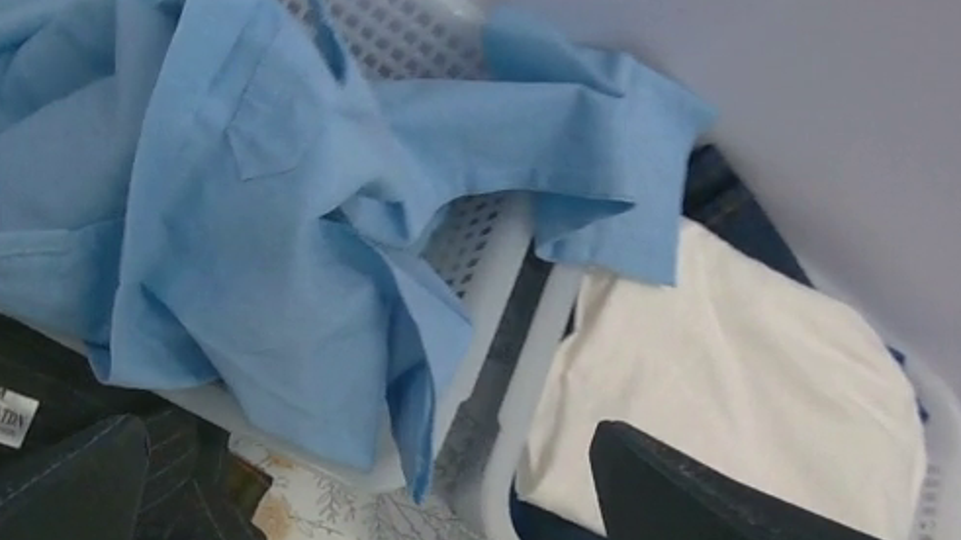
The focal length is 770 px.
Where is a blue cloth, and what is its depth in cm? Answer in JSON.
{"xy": [175, 173], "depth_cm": 25.1}
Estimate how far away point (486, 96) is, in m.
0.335
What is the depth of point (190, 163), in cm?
25.1
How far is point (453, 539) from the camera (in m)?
0.456
